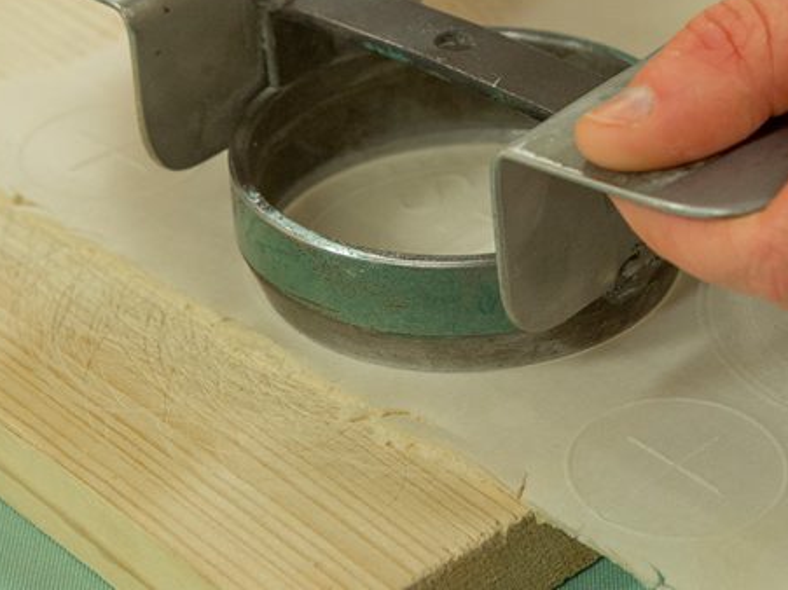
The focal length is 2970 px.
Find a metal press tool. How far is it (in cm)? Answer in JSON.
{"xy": [360, 84], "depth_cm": 56.5}
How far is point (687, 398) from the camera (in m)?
0.50
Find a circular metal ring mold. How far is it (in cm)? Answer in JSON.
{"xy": [381, 278], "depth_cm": 49.6}
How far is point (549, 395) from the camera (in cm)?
50.6
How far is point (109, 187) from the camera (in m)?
0.57
